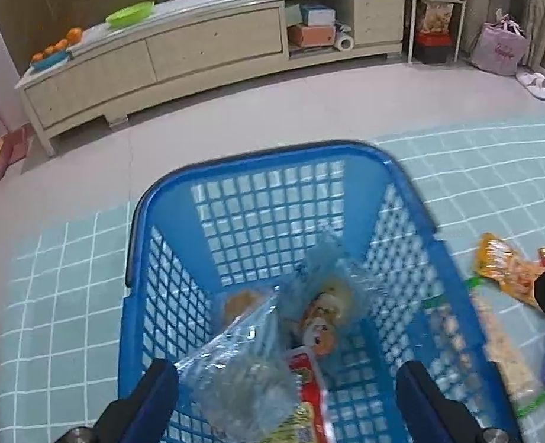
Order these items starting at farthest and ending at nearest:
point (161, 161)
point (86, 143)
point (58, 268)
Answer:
point (86, 143) > point (161, 161) > point (58, 268)

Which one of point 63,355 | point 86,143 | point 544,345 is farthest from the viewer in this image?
point 86,143

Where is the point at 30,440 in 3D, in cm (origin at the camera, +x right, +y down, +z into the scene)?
(-22.7, 19.1, 23.1)

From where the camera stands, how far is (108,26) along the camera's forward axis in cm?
123.7

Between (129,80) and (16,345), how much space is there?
125.9 centimetres

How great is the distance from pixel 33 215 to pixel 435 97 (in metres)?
1.655

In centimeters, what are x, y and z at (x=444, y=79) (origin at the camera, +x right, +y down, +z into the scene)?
(78.8, -68.6, 146.6)

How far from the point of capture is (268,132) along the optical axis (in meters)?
1.253

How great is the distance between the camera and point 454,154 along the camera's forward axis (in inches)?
16.81

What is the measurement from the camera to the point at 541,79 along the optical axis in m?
1.407

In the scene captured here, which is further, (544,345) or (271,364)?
(544,345)

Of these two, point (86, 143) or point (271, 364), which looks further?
point (86, 143)

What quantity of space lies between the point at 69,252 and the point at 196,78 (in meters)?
1.202

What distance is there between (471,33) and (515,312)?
1781mm

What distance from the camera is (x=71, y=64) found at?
1.155 m

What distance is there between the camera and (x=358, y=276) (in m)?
0.250

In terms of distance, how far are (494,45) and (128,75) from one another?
1684 millimetres

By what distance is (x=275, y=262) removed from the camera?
30.6 centimetres

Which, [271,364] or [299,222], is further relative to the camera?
[299,222]

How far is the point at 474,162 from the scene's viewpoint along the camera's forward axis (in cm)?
41.6

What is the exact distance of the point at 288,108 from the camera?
1.344m

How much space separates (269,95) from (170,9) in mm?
547

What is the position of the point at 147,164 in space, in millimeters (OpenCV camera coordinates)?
(-439, -208, 1212)
